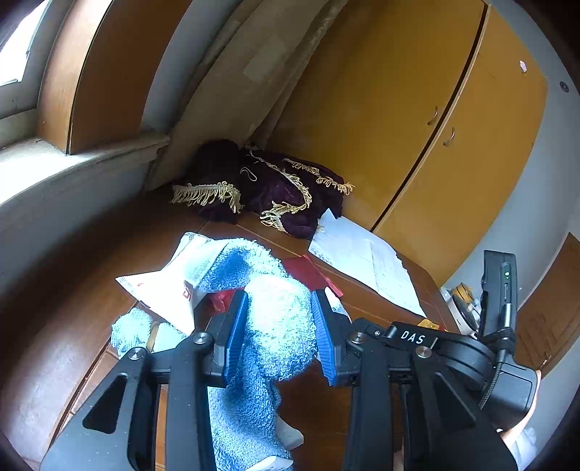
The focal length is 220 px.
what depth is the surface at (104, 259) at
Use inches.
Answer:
6.9 inches from the camera.
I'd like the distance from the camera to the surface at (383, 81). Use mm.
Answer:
The surface at (383, 81) sits about 438 millimetres away.
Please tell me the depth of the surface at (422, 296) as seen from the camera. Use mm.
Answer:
Depth: 464 millimetres.
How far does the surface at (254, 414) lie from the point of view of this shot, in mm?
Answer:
77 millimetres or so.
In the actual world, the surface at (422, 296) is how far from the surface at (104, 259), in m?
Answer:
Around 0.623 metres, point to point.
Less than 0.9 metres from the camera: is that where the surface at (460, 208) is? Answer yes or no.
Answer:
Yes
